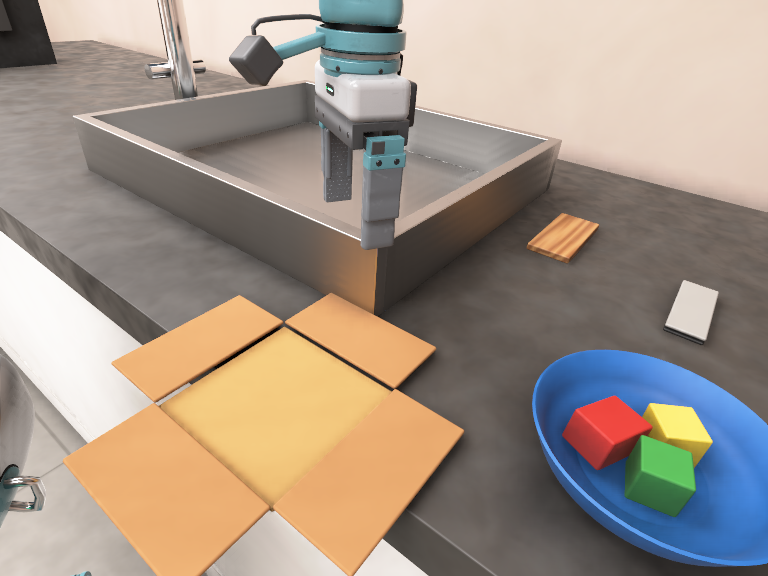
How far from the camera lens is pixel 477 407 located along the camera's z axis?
0.40 m

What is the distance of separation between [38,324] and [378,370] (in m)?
1.01

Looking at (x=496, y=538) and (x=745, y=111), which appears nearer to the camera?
(x=496, y=538)

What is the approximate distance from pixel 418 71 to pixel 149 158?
0.74m

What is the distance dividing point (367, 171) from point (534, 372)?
248 millimetres

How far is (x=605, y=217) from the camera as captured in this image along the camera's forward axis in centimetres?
75.6

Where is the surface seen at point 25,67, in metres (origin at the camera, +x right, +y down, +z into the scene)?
(-1.112, -0.684, 1.431)

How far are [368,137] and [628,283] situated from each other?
16.45 inches

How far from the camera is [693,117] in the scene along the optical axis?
85.0 cm

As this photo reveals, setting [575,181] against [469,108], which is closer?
[575,181]

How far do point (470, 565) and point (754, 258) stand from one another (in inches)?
25.34

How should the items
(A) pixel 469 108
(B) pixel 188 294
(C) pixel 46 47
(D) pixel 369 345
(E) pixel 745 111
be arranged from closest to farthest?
(D) pixel 369 345
(B) pixel 188 294
(E) pixel 745 111
(A) pixel 469 108
(C) pixel 46 47

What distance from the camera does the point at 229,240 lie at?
0.60 meters

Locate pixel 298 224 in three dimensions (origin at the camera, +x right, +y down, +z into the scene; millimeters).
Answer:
(-93, -69, 501)

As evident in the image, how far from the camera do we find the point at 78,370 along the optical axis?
1.00 metres

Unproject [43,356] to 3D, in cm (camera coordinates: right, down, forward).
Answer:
(-87.9, 17.7, 119.1)

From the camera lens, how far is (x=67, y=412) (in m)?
1.34

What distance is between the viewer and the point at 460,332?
48.6cm

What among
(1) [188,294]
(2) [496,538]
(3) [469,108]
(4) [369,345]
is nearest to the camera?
(2) [496,538]

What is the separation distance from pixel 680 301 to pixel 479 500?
37.8cm

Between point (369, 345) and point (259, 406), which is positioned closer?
point (259, 406)

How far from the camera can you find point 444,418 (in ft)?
1.24

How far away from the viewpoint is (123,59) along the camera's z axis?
5.381ft
